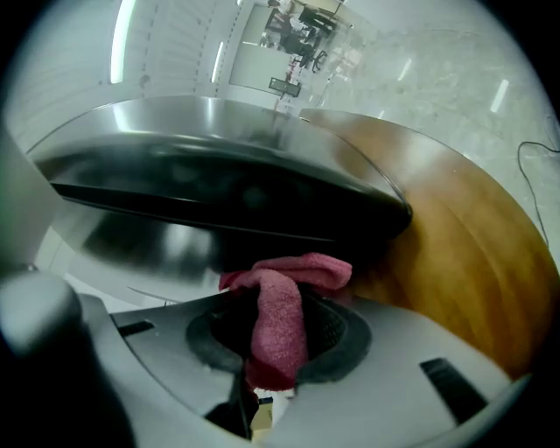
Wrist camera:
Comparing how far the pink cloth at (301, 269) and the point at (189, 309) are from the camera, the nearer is the point at (189, 309).
